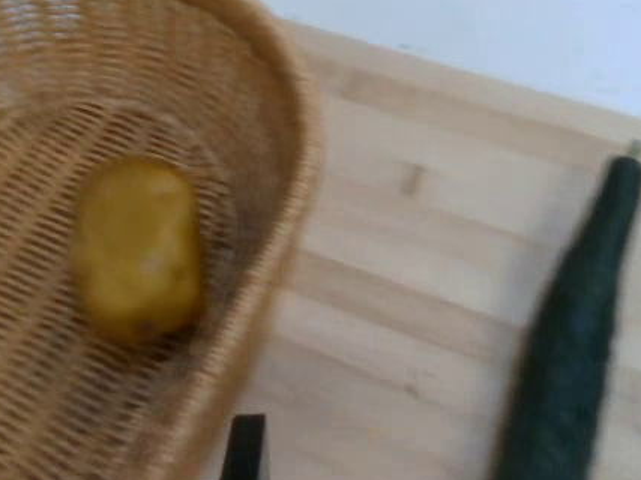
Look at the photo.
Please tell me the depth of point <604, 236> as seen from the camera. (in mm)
392mm

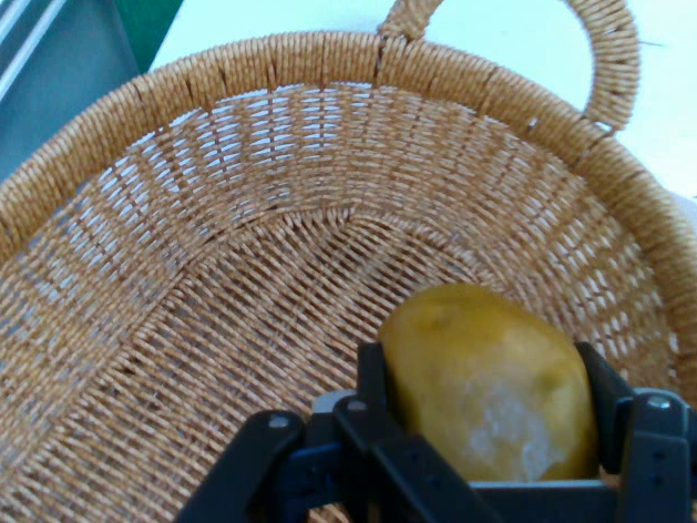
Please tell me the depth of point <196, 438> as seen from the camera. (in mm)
273mm

